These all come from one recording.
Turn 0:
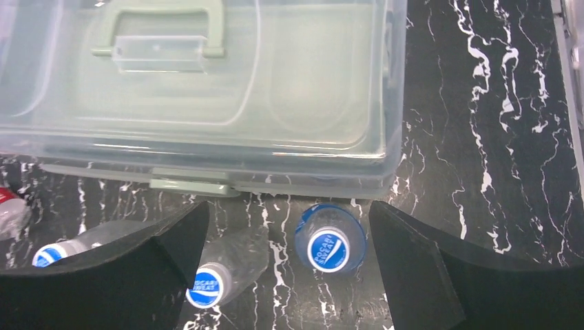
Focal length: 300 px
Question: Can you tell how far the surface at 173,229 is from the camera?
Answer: 106 mm

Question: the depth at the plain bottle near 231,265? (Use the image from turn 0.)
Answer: 245 mm

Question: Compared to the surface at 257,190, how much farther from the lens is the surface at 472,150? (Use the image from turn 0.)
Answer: 81 mm

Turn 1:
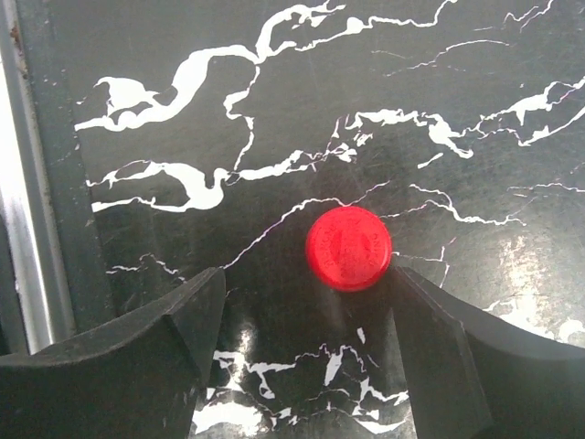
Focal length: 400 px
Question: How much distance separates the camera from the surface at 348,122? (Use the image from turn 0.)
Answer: 225 mm

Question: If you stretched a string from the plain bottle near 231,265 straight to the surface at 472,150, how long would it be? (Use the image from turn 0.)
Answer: 353 mm

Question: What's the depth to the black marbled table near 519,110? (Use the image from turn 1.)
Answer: 157 mm

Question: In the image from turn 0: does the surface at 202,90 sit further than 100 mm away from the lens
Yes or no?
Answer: yes

